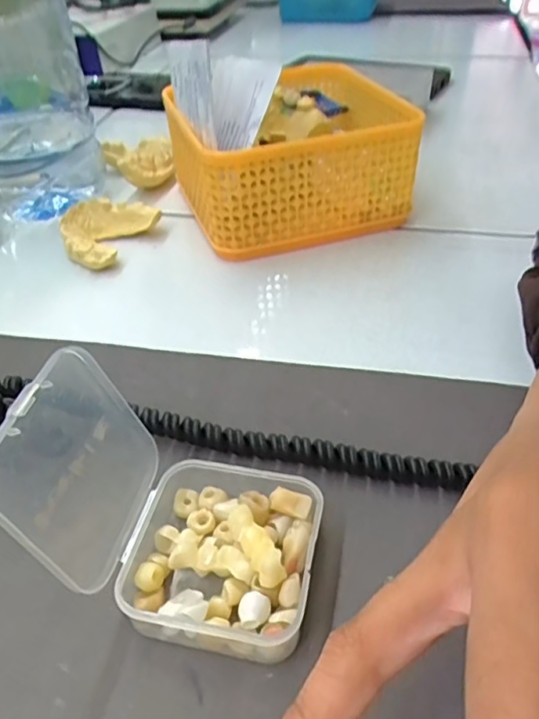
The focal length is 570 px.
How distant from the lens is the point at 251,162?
298 mm

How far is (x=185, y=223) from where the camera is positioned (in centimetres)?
36.4

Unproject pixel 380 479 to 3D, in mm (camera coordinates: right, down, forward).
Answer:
(40, 44, 209)

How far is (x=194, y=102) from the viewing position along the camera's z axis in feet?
1.017

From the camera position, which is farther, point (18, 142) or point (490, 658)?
point (18, 142)

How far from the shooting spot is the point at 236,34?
938mm

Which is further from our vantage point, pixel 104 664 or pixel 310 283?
pixel 310 283

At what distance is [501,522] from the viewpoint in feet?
0.379

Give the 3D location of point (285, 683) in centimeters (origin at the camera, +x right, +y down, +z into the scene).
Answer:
(0.5, 9.1, 16.1)

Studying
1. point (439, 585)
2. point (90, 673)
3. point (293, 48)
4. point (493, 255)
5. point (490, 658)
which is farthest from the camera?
point (293, 48)

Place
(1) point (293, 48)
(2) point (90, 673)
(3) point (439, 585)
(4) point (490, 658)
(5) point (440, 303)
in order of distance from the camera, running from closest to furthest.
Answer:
1. (4) point (490, 658)
2. (3) point (439, 585)
3. (2) point (90, 673)
4. (5) point (440, 303)
5. (1) point (293, 48)

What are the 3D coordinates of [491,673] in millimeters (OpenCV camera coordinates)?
(39, 55, 101)

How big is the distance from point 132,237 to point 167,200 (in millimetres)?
63

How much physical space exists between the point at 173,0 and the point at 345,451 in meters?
0.696

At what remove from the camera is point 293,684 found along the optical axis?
0.528 feet

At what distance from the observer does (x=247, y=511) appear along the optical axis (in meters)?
0.184

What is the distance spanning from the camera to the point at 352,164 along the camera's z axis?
0.316 metres

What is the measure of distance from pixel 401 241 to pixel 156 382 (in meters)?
0.182

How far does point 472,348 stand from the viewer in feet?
0.878

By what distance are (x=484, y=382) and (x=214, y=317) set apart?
5.60 inches

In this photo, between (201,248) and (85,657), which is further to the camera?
(201,248)

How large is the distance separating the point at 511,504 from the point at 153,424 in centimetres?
14.3

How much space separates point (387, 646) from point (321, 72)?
382 millimetres
